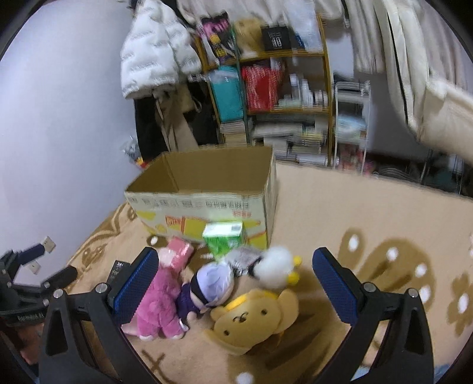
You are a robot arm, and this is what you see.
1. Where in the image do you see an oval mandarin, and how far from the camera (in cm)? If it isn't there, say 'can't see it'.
can't see it
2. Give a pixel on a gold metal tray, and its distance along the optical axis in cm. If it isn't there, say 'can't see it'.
can't see it
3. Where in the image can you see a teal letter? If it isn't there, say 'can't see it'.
can't see it
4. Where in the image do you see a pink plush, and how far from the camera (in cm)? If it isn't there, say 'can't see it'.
[161, 301], 19.9cm
